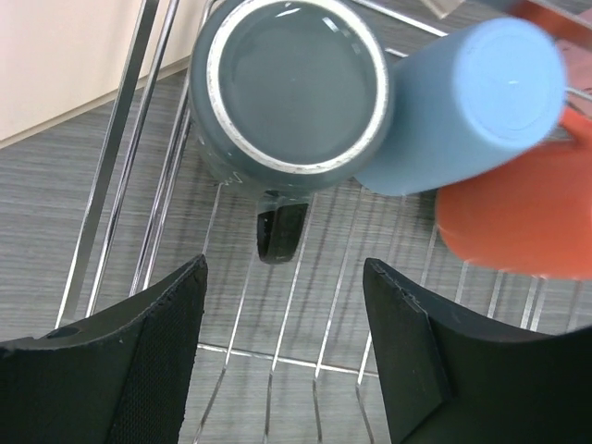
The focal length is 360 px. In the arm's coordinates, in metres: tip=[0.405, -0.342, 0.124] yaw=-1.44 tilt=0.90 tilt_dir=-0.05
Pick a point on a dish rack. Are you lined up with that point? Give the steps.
Dish rack: pixel (292, 318)
Where the gripper would land if lowered straight down: (273, 259)
Error right in the picture ≈ 0.027 m
Error up in the picture ≈ -0.050 m
Picture right, in the arm's axes = (cos(yaw), sin(yaw)) = (cos(-1.44), sin(-1.44)) = (0.130, -0.991)
Picture up, in the arm's axes = (-sin(yaw), cos(yaw)) = (0.991, 0.130)
Move = error right · picture right + error up · picture up = 0.027 · (0.130, -0.991) + (-0.050) · (0.991, 0.130) = (-0.046, -0.033) m
New position = tip + move = (0.405, -0.342) + (-0.046, -0.033) = (0.359, -0.375) m
Length of the move = √((-0.046)² + (-0.033)²) = 0.057 m
Lined up (within 0.02 m)? 0.057 ≥ 0.02, so no
